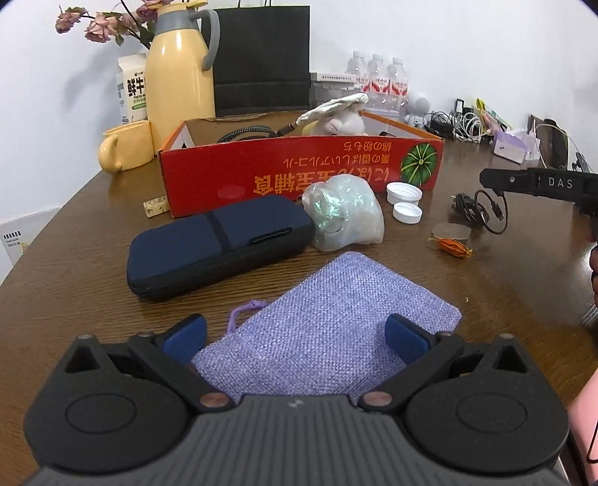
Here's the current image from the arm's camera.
Locate the red cardboard box with one point. (299, 172)
Locate a navy zip case with one point. (221, 243)
Point to a purple drawstring pouch, then give the depth in m. (329, 322), 0.150 metres
Looking at this photo, what's the depth of point (440, 315) in m? About 0.151 metres.
wooden table visible? Return a boolean. True
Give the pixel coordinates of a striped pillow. No striped pillow in this image.
